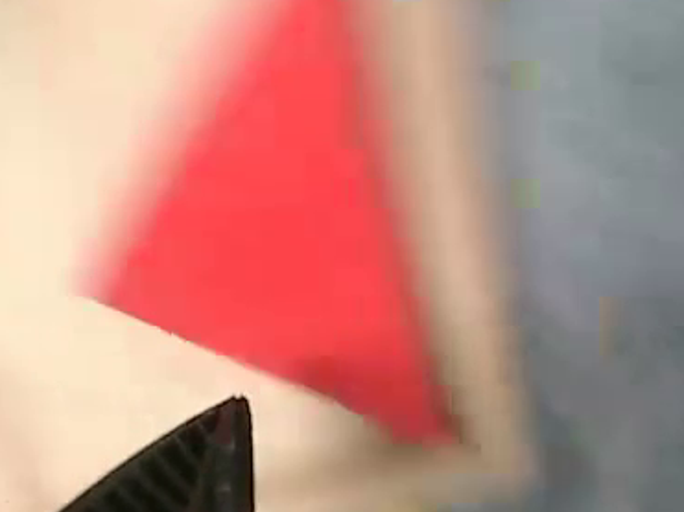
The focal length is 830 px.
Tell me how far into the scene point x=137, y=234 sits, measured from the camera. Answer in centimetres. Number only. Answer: 15.0
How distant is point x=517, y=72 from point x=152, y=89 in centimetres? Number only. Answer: 6.3
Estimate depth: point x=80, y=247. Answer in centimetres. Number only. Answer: 14.9
